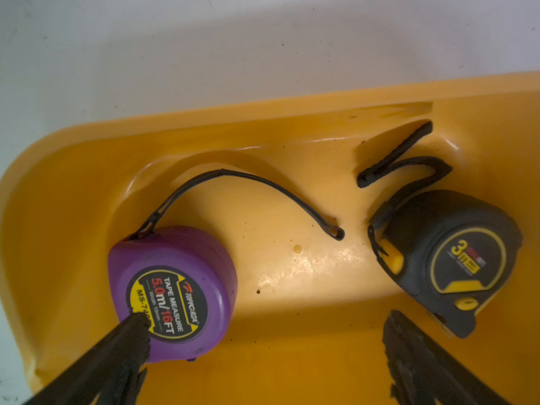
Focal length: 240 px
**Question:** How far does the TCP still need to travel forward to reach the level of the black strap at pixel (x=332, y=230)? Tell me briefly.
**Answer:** Roughly 6.5 cm ahead of the tips.

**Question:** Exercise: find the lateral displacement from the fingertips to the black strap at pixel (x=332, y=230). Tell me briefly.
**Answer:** Best guess: 4.2 cm to the right.

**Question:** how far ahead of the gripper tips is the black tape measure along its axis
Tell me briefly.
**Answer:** Estimated 3.5 cm.

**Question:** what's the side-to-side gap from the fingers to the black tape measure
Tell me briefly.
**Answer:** 9.2 cm to the right or so.

